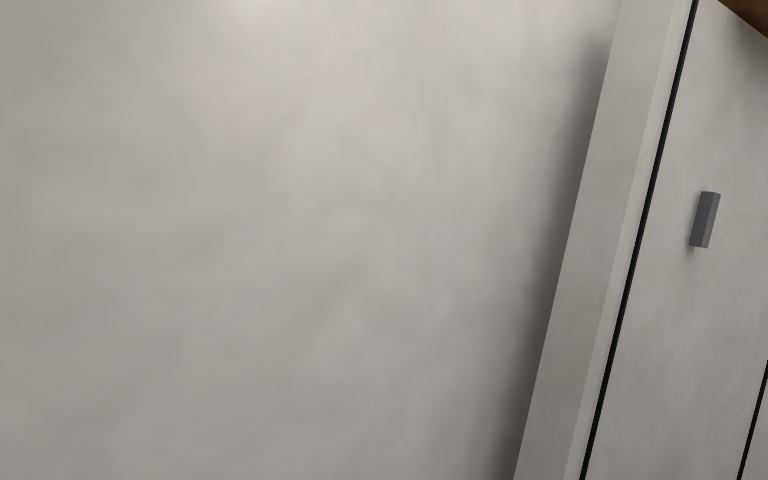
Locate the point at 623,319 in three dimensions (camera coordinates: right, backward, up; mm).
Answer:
(902, -1727, -299)

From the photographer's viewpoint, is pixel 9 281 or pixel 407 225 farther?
pixel 407 225

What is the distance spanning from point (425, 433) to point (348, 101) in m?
1.327

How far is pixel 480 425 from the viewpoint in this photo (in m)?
2.009

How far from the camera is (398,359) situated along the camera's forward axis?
5.744 feet

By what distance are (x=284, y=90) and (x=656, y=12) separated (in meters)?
1.349

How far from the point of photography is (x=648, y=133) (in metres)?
1.628

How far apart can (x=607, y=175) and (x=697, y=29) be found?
60.6 cm

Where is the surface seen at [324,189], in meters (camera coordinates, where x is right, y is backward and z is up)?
(-0.196, -1.508, 0.166)

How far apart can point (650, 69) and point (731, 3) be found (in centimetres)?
53.6

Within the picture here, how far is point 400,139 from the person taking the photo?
1.610 metres

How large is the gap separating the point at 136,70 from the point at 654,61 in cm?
167.2

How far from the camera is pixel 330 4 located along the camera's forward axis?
142.4 centimetres

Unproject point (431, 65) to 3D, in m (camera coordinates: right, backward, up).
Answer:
(0.168, -1.622, 0.617)

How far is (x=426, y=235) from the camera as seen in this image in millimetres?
1723

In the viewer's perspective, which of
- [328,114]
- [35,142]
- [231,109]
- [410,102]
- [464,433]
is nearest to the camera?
[35,142]

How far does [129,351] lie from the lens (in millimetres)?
1310

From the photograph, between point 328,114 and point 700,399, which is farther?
point 700,399

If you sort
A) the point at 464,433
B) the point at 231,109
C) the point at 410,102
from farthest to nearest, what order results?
the point at 464,433 > the point at 410,102 > the point at 231,109

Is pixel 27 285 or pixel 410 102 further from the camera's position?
pixel 410 102

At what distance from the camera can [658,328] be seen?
6.052ft

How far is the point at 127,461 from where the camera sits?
4.439 ft

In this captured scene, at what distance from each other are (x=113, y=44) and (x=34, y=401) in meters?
0.963
